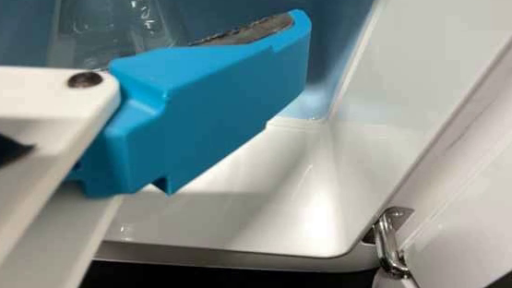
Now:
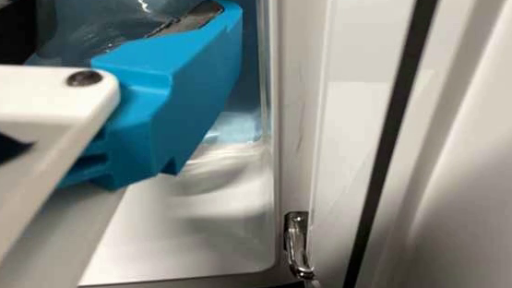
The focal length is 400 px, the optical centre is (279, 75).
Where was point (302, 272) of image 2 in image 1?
[395, 269]
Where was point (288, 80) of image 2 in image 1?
[492, 75]
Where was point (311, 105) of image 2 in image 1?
[503, 106]
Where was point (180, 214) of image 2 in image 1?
[240, 184]
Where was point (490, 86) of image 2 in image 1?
out of view
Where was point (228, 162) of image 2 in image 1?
[287, 138]
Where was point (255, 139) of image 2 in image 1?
[314, 119]
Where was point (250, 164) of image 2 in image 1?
[310, 144]
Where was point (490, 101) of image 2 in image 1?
out of view
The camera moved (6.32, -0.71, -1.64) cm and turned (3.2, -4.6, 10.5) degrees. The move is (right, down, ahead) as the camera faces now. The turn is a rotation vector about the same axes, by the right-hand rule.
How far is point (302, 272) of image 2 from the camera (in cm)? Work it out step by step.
Same point in image 1: (395, 269)
Lens distortion: small
With the camera's turn undone = (395, 269) rotated by (-3.2, 4.6, -10.5) degrees = (472, 275)
Disparity in x = 472 − 302 = 170 px
Pixels from centre = 472 − 279 = 193 px
Depth = (focal length × move right − pixels from centre × move ahead) ÷ disparity = (400 × 6.32 − 193 × (-1.64)) ÷ 170 = (2528 − (-316.52)) ÷ 170 = 2844.52 ÷ 170 = 16.7 cm
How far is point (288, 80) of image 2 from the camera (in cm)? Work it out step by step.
Same point in image 1: (492, 75)
Lens distortion: small
With the camera's turn undone = (492, 75) rotated by (-3.2, 4.6, -10.5) degrees = (533, 54)
Disparity in x = 533 − 288 = 245 px
Pixels from centre = 533 − 279 = 254 px
Depth = (focal length × move right − pixels from centre × move ahead) ÷ disparity = (400 × 6.32 − 254 × (-1.64)) ÷ 245 = (2528 − (-416.56)) ÷ 245 = 2944.56 ÷ 245 = 12.0 cm
